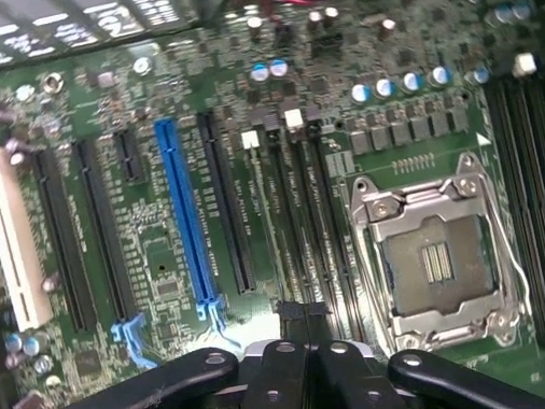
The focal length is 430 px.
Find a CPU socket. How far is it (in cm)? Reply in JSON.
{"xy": [439, 263], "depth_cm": 21.6}
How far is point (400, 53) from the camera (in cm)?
21.5
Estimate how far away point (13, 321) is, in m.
0.21
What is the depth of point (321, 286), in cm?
21.4
